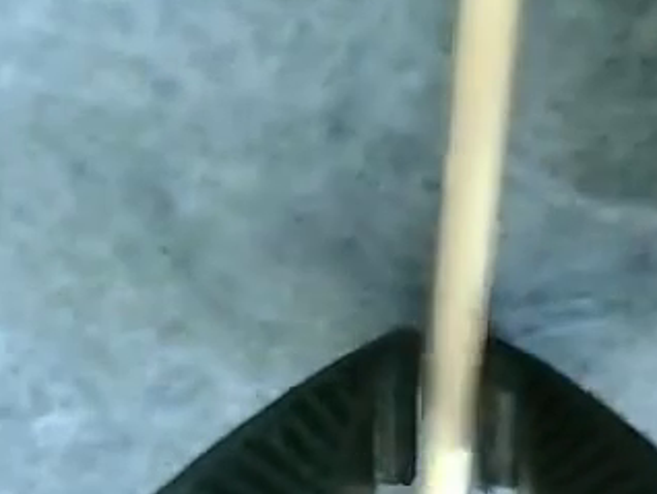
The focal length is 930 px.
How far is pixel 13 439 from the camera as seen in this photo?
139mm

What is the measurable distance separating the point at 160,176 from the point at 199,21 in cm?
2.0

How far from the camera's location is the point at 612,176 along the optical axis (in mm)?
101

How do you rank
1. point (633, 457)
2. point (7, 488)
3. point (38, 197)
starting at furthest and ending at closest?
point (7, 488) > point (38, 197) > point (633, 457)

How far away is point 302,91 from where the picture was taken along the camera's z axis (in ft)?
0.34

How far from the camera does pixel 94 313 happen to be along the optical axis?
0.12 metres

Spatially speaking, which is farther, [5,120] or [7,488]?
[7,488]

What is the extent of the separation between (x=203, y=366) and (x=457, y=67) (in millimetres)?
54

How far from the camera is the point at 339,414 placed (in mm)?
105

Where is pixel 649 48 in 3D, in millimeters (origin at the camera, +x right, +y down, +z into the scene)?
(33, -21, 93)

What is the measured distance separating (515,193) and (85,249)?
0.173ft

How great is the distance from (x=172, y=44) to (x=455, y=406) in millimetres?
54

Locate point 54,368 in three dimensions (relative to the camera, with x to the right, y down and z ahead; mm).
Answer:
(-35, 16, 131)

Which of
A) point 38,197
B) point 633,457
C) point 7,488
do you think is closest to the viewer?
point 633,457

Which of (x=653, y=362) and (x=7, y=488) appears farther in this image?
(x=7, y=488)

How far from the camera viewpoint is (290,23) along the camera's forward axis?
10.0 cm

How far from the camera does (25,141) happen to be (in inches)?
4.45

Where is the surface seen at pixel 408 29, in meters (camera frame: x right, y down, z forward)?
(0.008, -0.023, 0.097)

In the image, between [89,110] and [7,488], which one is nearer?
[89,110]

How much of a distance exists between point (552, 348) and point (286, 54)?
0.05 metres

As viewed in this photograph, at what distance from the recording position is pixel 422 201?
0.11m

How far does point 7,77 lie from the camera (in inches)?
4.30
